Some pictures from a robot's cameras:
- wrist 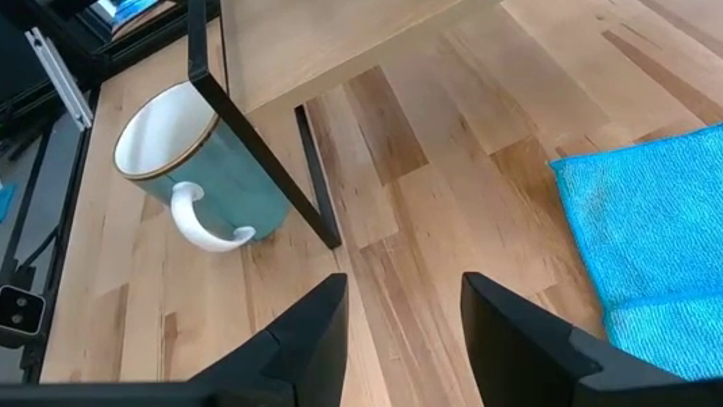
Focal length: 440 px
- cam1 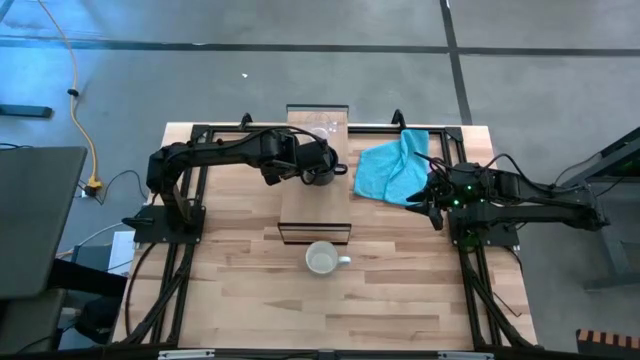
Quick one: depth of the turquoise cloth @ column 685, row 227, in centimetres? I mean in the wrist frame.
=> 25.7
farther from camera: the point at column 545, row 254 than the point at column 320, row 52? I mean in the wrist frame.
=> Yes
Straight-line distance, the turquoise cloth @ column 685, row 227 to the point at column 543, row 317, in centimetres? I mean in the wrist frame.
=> 24.1
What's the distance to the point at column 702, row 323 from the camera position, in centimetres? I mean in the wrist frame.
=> 22.6
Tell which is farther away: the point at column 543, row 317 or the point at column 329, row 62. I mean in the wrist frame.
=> point at column 329, row 62
